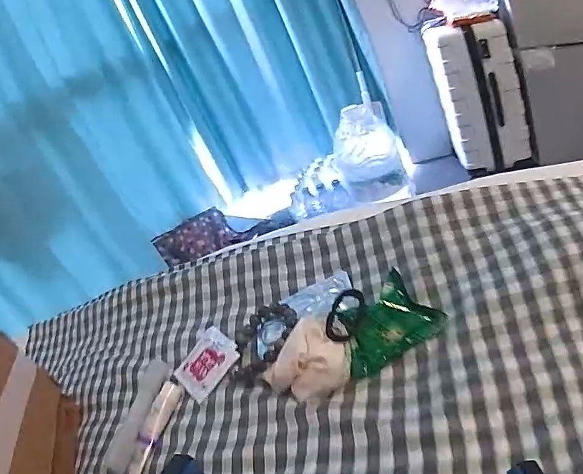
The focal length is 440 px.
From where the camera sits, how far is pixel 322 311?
35.2 centimetres

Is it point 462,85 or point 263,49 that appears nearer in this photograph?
point 462,85

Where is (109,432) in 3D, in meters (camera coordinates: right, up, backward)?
(-0.195, -0.187, -0.396)

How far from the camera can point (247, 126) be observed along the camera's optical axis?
215.0cm

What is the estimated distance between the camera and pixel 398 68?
1.823 meters

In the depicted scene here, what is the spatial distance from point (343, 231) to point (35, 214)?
1.040 metres

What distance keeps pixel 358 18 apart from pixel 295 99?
1.616 ft

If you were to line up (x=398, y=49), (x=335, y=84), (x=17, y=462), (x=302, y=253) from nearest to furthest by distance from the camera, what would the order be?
(x=17, y=462), (x=302, y=253), (x=398, y=49), (x=335, y=84)

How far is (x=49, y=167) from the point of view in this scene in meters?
1.235

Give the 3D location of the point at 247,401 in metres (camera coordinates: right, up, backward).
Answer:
(-0.039, -0.134, -0.348)

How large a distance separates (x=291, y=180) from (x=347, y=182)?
661 mm

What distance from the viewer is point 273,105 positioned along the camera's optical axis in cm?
207.4

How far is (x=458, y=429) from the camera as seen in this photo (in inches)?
9.58

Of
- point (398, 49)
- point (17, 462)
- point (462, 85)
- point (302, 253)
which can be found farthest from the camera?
point (398, 49)

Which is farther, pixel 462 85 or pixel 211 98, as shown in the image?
pixel 211 98

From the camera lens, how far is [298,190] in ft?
5.620

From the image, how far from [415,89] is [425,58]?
158 mm

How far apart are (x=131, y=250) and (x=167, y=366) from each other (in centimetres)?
113.9

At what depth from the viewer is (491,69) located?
4.505 feet

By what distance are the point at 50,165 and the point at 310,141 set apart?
4.126 feet

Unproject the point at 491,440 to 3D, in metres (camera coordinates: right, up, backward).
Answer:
(0.122, -0.122, -0.229)

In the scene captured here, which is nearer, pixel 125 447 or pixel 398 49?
pixel 125 447

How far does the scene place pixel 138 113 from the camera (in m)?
1.799
